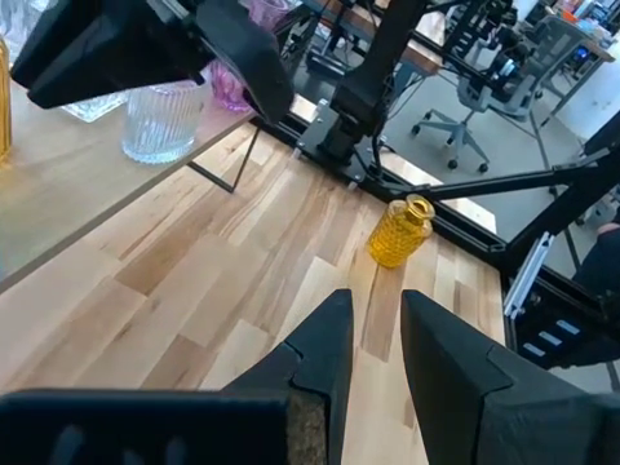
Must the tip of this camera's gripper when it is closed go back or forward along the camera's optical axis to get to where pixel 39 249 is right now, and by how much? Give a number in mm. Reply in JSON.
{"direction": "forward", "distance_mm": 146}

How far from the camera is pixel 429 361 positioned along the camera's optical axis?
7.8 cm

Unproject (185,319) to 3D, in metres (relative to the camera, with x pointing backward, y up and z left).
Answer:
(-0.426, -0.087, 0.123)

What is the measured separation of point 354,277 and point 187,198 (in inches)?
9.40

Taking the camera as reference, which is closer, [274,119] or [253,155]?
[274,119]

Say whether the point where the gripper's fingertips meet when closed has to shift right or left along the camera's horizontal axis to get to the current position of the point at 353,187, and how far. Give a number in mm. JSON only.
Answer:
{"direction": "right", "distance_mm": 56}

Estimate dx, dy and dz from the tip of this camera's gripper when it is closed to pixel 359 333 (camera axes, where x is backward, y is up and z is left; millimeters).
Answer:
(-394, -103, -42)

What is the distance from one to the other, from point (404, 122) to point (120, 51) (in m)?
3.229

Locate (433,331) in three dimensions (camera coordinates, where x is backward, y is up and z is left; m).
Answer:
(-0.078, -0.019, -0.023)

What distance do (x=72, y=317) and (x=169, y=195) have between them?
191 millimetres

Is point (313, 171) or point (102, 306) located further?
point (313, 171)

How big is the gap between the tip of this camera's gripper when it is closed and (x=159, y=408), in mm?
79

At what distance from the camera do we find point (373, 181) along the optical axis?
28.02 inches

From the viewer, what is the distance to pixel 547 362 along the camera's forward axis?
79.7 cm

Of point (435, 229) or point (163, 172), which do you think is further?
point (435, 229)

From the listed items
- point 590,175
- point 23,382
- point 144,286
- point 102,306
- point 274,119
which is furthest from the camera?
point 590,175

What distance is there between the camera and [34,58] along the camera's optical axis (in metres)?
0.214

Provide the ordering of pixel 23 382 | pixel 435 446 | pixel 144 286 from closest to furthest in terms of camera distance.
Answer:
pixel 435 446
pixel 23 382
pixel 144 286

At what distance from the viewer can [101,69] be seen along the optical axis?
210mm

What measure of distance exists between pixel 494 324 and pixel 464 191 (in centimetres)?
21.6

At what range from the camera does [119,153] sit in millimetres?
332

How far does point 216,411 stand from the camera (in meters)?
0.035

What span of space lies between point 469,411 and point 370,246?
21.99 inches

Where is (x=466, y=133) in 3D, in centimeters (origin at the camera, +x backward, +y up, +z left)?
(-331.4, 80.4, -127.9)

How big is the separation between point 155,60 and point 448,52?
1752 mm

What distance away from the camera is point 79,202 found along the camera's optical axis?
0.943ft

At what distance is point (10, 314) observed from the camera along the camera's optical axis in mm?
365
